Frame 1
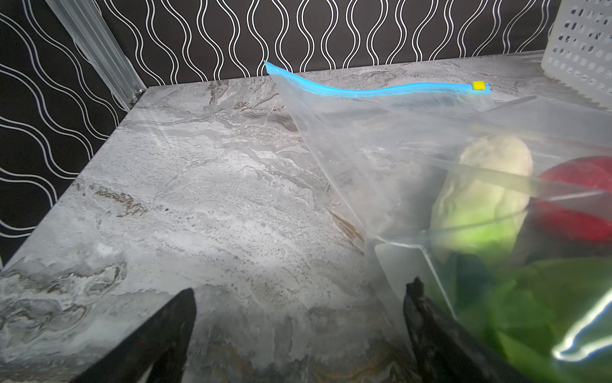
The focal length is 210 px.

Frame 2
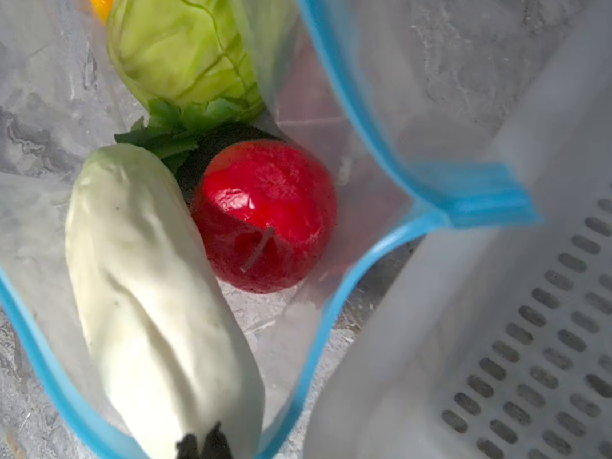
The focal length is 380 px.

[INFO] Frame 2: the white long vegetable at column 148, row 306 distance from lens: 3.9 inches
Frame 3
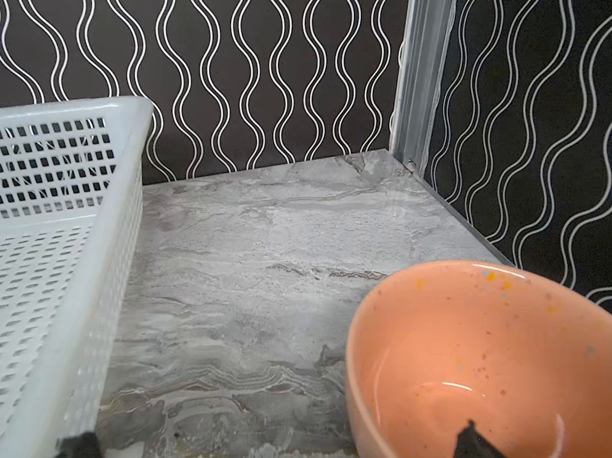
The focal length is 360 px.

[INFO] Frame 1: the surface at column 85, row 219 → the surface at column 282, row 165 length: 7.6 inches
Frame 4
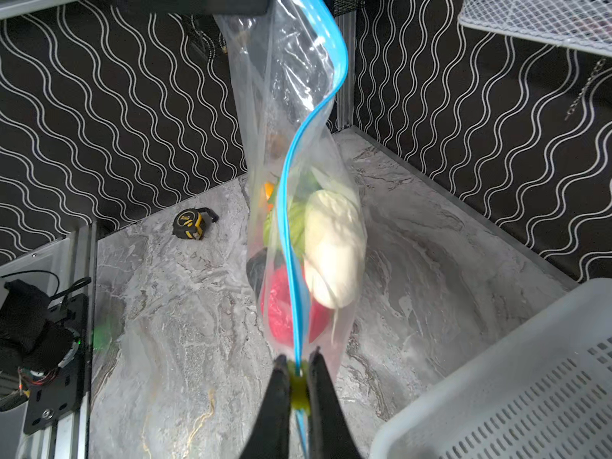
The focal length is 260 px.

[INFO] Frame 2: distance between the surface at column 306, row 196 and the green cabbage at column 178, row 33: 3.6 inches
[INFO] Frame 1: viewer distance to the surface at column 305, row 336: 5.3 inches
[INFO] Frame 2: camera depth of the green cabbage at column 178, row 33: 6.4 inches
